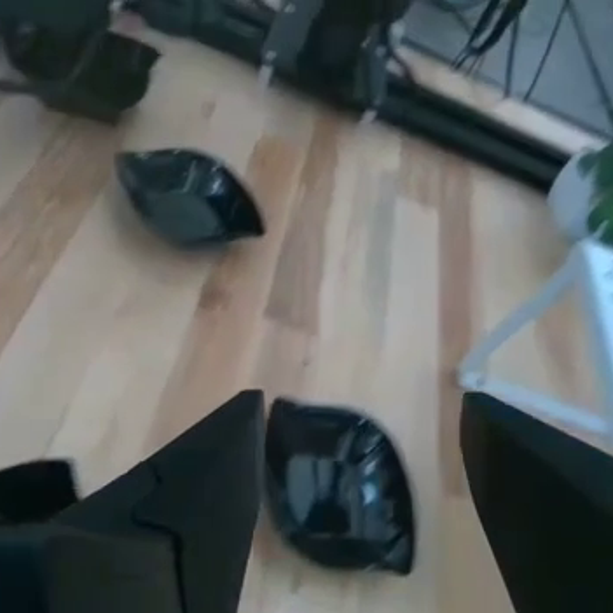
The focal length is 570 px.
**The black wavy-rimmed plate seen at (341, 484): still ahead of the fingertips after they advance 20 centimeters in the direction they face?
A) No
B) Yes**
A) No

